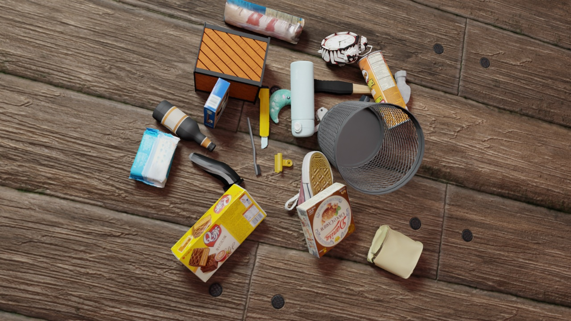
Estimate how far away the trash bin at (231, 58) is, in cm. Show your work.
Edge pixels: (197, 55), (264, 71)
Physical size across the view ~ 18.7 cm
Size in pixels = sqrt((264 - 197)**2 + (71 - 55)**2) = 69 px
Focal length ~ 410 px
Depth = focal length * physical size / size in pixels = 410 * 18.7 / 69 = 111.1 cm
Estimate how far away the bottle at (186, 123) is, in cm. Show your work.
Edge pixels: (156, 106), (213, 149)
Physical size across the view ~ 19.1 cm
Size in pixels = sqrt((213 - 156)**2 + (149 - 106)**2) = 71 px
Depth = focal length * physical size / size in pixels = 410 * 19.1 / 71 = 110.3 cm
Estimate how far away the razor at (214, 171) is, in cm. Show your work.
Edge pixels: (192, 152), (230, 186)
Physical size across the view ~ 13.7 cm
Size in pixels = sqrt((230 - 192)**2 + (186 - 152)**2) = 51 px
Depth = focal length * physical size / size in pixels = 410 * 13.7 / 51 = 110.1 cm
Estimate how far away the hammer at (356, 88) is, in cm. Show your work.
Edge pixels: (314, 79), (410, 91)
Physical size across the view ~ 28.9 cm
Size in pixels = sqrt((410 - 314)**2 + (91 - 79)**2) = 97 px
Depth = focal length * physical size / size in pixels = 410 * 28.9 / 97 = 122.2 cm
